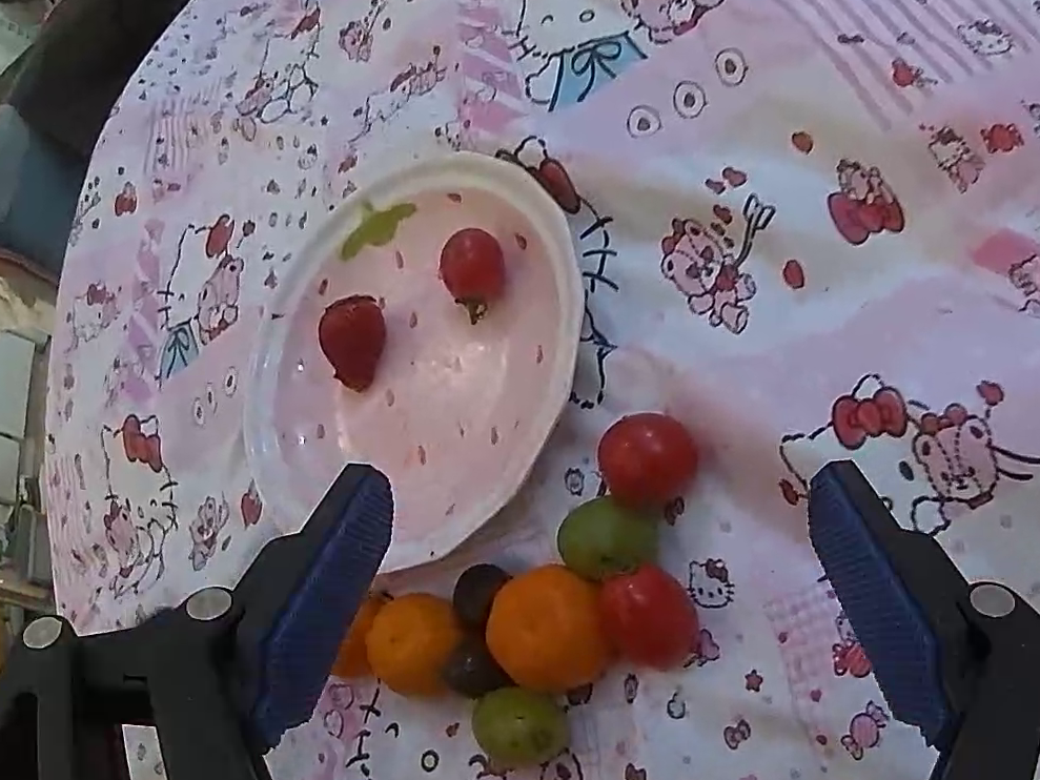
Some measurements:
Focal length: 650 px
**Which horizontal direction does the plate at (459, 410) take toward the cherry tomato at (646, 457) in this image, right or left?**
right

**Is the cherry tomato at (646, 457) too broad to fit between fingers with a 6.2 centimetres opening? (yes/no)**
no

